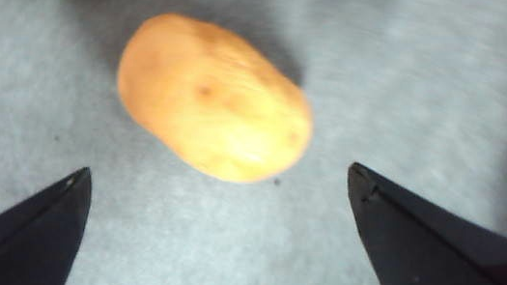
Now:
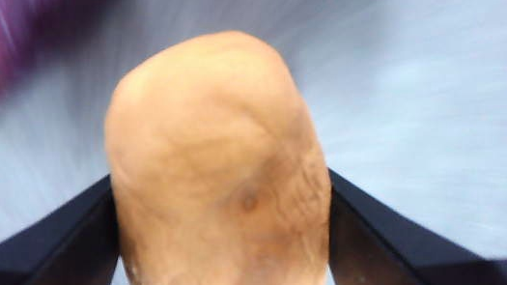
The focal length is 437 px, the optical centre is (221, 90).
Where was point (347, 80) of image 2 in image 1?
[366, 22]
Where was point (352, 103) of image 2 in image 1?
[364, 43]
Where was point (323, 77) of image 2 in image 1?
[349, 14]
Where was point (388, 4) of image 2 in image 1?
out of view
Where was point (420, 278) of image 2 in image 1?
on the gripper
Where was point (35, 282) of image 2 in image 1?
on the gripper
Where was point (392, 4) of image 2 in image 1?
out of view
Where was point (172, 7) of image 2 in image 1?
out of view
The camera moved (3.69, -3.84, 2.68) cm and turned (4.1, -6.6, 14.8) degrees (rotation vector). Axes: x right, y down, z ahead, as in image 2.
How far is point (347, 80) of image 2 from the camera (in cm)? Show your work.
In image 1: (366, 22)
Lens distortion: small
With the camera's turn undone = (366, 22) rotated by (-4.1, 6.6, -14.8) degrees = (402, 9)
Parallax in y = 9 − 80 = -71 px
Pixels from centre = 9 − 90 = -81 px
Depth = (focal length × move down − pixels from centre × move ahead) ÷ parallax = (437 × (-3.84) − (-81) × 2.68) ÷ (-71) = (-1678.08 − (-217.08)) ÷ (-71) = -1461 ÷ (-71) = 20.6 cm
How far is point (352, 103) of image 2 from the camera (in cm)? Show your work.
In image 1: (364, 43)
Lens distortion: small
With the camera's turn undone = (364, 43) rotated by (-4.1, 6.6, -14.8) degrees = (407, 30)
Parallax in y = 30 − 103 = -73 px
Pixels from centre = 30 − 90 = -60 px
Depth = (focal length × move down − pixels from centre × move ahead) ÷ parallax = (437 × (-3.84) − (-60) × 2.68) ÷ (-73) = (-1678.08 − (-160.8)) ÷ (-73) = -1517.28 ÷ (-73) = 20.8 cm
